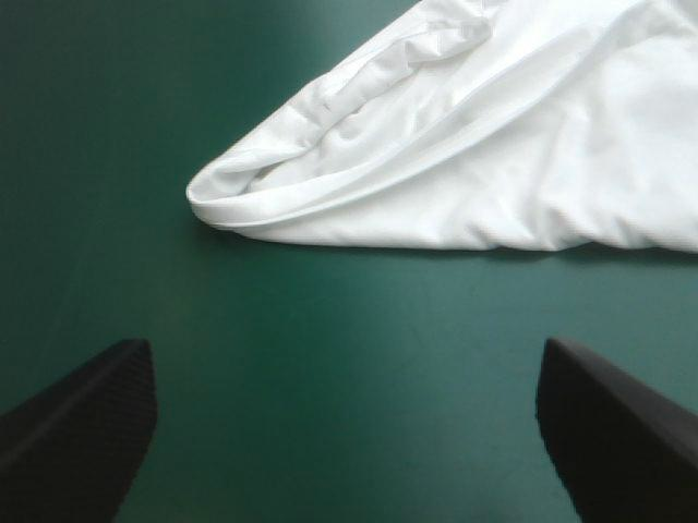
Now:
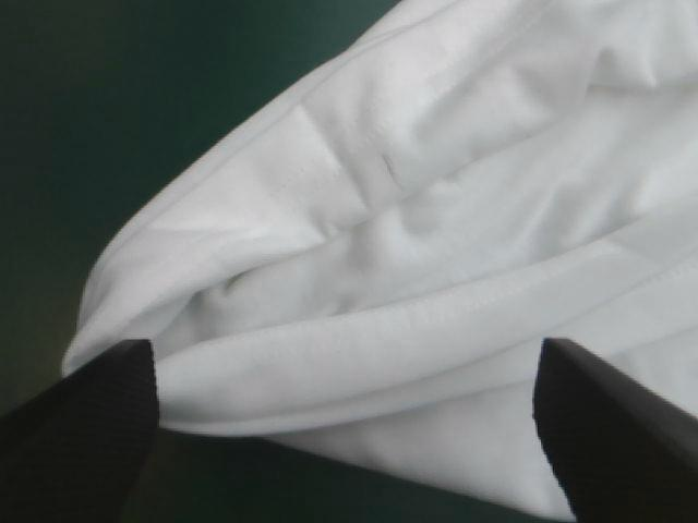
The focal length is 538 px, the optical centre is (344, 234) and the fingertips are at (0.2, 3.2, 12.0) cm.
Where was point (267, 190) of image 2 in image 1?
[276, 136]
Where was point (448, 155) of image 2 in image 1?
[353, 96]
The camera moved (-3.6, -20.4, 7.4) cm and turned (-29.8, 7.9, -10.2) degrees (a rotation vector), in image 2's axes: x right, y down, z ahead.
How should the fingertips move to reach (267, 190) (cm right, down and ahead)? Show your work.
Same point in image 1: (276, 136)
Lens distortion: small
Corrected for the turn = (276, 136) rotated by (29.8, -7.9, 10.2) degrees = (221, -252)
Parallax in y = -252 - 190 = -442 px
Pixels from centre = -252 - 234 = -486 px
Depth = (focal length × move down - pixels from centre × move ahead) / parallax = (538 × (-20.4) - (-486) × 7.4) / (-442) = (-10975.2 - (-3596.4)) / (-442) = -7378.8 / (-442) = 16.7 cm
Right of the camera = (x - centre x) × depth / focal length = (267 - 344) × 16.7 / 538 = -2.4 cm
Down from the camera = (y - centre y) × depth / focal length = (190 - 234) × 16.7 / 538 = -1.4 cm
Offset = (right, down, depth) - fingertips = (-2.4, -1.4, 16.7) - (0.2, 3.2, 12.0) = (-2.6, -4.6, 4.7) cm
Between the fingers? no
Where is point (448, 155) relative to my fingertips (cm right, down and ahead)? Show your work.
Same point in image 1: (353, 96)
Lens distortion: small
Corrected for the turn = (353, 96) rotated by (29.8, -7.9, 10.2) degrees = (332, -291)
Parallax in y = -291 - 155 = -446 px
Pixels from centre = -291 - 234 = -525 px
Depth = (focal length × move down - pixels from centre × move ahead) / parallax = (538 × (-20.4) - (-525) × 7.4) / (-446) = (-10975.2 - (-3885)) / (-446) = -7090.2 / (-446) = 15.9 cm
Right of the camera = (x - centre x) × depth / focal length = (448 - 344) × 15.9 / 538 = 3.1 cm
Down from the camera = (y - centre y) × depth / focal length = (155 - 234) × 15.9 / 538 = -2.3 cm
Offset = (right, down, depth) - fingertips = (3.1, -2.3, 15.9) - (0.2, 3.2, 12.0) = (2.9, -5.5, 3.9) cm
Between the fingers? no
